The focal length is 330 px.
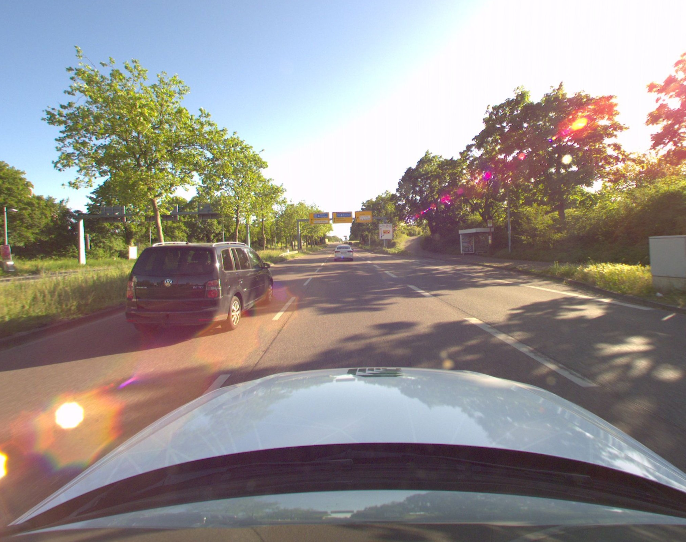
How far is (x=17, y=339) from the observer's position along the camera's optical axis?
5865mm

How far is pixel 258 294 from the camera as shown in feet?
26.4

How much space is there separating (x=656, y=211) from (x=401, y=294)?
43.1ft

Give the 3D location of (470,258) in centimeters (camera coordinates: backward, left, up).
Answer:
(-2497, -997, 92)

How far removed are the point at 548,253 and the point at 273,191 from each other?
31.1m

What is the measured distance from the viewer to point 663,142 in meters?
11.4

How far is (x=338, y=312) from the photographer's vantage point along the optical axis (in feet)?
24.0

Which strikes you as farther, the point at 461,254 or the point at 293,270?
the point at 461,254

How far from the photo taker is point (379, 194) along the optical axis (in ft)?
244

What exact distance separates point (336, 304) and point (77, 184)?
13405 millimetres

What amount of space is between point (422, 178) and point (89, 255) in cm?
4892

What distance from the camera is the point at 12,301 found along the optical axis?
6.76 meters

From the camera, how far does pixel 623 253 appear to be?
543 inches

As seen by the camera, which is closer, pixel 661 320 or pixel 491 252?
pixel 661 320

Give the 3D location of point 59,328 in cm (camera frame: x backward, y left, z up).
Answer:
(-667, 518, -100)

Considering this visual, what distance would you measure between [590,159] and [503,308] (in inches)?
644

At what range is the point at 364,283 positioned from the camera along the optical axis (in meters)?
12.5

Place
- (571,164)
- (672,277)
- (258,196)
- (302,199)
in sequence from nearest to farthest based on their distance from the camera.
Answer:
1. (672,277)
2. (571,164)
3. (258,196)
4. (302,199)

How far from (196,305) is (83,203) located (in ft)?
215

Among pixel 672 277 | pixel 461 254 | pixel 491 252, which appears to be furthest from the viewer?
pixel 461 254

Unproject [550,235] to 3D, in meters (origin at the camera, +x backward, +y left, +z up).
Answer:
(-19.73, -13.12, 2.22)

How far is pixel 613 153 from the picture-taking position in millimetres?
18140
